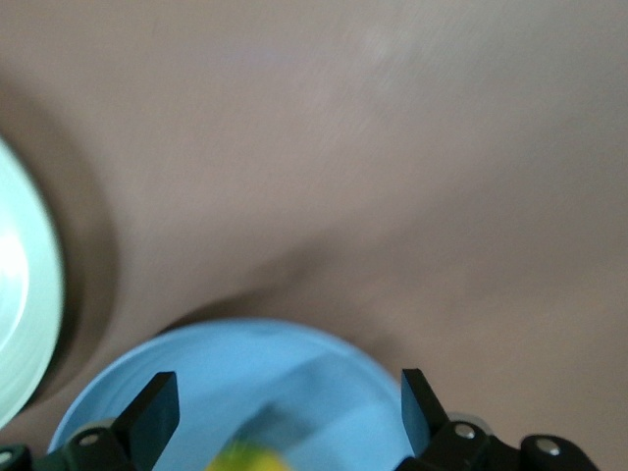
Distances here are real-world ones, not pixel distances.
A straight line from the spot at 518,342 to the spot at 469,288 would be 1.9 inches long.
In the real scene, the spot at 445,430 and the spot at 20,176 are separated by 8.3 inches, point to point.
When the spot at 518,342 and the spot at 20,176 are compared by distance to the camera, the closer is the spot at 20,176.
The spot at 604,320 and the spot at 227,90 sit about 9.8 inches from each other.
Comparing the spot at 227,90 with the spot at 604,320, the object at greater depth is the spot at 604,320.
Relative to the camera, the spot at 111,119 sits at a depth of 7.3 inches.
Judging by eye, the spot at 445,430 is 4.2 inches from the camera.
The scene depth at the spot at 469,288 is 8.4 inches.
